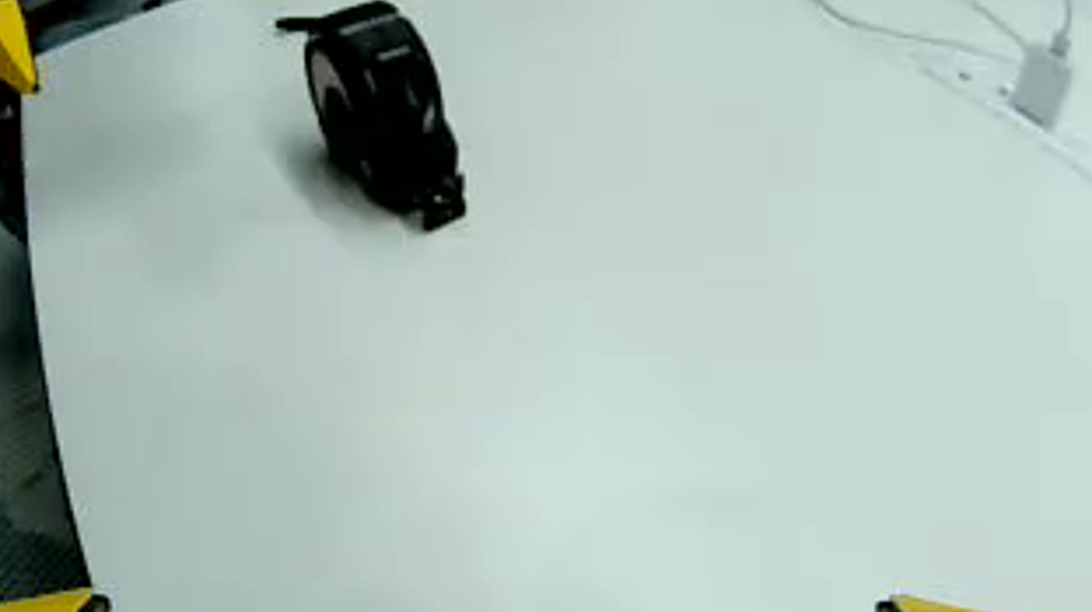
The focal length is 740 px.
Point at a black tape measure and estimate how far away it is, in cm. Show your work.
Position in the image: (379, 99)
Edges: (342, 13), (431, 230)
Span in the image = sqrt((431 - 342)^2 + (230 - 13)^2) = 235 px
Real span ≈ 10.8 cm
Distance = focal length * real span / span in the image = 740 * 10.8 / 235 = 34.0 cm
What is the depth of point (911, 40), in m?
0.497
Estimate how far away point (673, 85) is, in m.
0.430
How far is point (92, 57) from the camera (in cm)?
48.9
